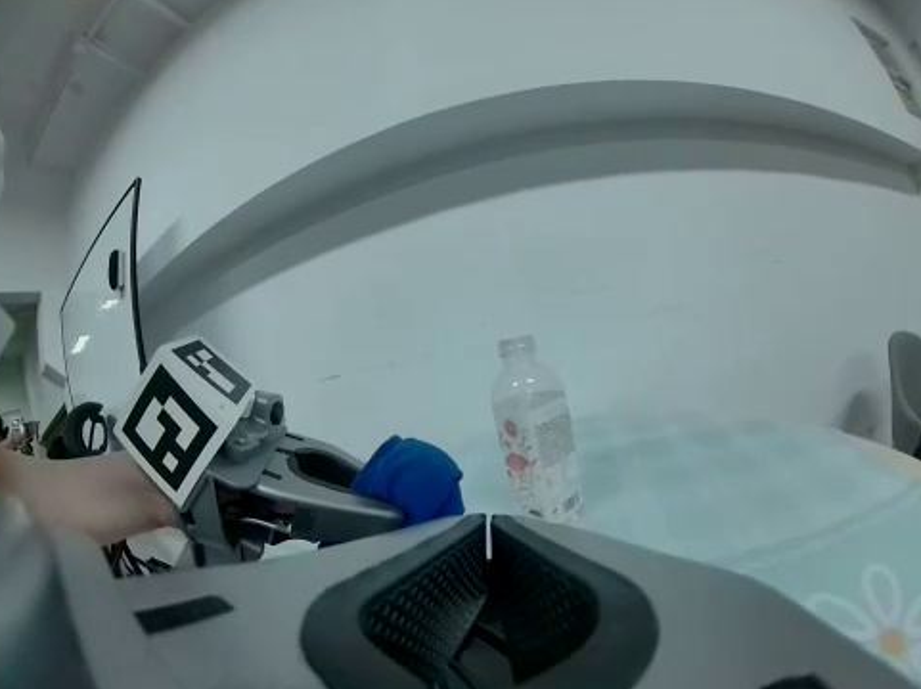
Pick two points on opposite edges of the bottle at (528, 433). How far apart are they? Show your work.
Physical size ~ 8.0 cm
Endpoints: (500, 439), (572, 424)
Size in the image = sqrt((572 - 500)**2 + (439 - 424)**2) = 74 px
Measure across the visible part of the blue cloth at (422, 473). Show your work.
Physical size ~ 4.9 cm
Endpoints: (401, 508), (438, 450)
Size in the image = sqrt((438 - 401)**2 + (508 - 450)**2) = 69 px
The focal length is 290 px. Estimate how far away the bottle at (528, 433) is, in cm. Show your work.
Distance from the camera = focal length * physical size / size in the image = 290 * 8.0 / 74 = 31.4 cm
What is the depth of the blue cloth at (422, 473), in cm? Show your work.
Distance from the camera = focal length * physical size / size in the image = 290 * 4.9 / 69 = 20.6 cm
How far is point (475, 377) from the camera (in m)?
0.705
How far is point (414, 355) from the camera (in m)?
0.710
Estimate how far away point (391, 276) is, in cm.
68.7
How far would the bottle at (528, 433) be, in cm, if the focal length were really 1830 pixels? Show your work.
Distance from the camera = focal length * physical size / size in the image = 1830 * 8.0 / 74 = 197.8 cm
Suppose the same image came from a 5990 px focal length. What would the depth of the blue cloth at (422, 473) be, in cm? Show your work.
Distance from the camera = focal length * physical size / size in the image = 5990 * 4.9 / 69 = 425.4 cm
